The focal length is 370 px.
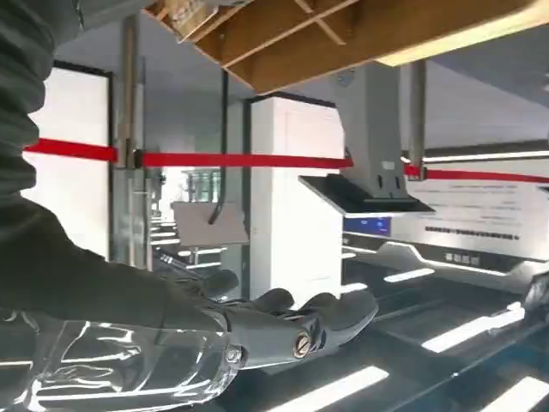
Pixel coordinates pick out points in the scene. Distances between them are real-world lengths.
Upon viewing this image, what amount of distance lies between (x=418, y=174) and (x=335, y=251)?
1.959m

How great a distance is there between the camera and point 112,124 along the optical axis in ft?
9.072

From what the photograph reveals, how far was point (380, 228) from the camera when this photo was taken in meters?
7.794

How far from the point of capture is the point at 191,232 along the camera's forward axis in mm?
1424

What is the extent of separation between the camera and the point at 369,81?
135.1 cm

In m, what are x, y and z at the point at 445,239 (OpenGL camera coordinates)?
(3.239, -0.627, -6.905)

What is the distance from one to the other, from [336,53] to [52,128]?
285.4 cm

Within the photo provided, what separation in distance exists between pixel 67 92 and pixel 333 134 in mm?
2380

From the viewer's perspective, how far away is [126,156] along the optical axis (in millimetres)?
1198

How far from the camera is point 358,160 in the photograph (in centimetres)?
137.5

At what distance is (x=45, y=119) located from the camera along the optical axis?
8.360 feet

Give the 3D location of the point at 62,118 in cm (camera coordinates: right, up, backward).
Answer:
(-146.7, 60.2, -259.7)

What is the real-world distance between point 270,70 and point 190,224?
4.035 ft

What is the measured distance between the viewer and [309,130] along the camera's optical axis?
3660mm

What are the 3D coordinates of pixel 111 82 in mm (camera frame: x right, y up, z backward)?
(-1193, 905, -2756)

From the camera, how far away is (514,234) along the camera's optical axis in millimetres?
6131
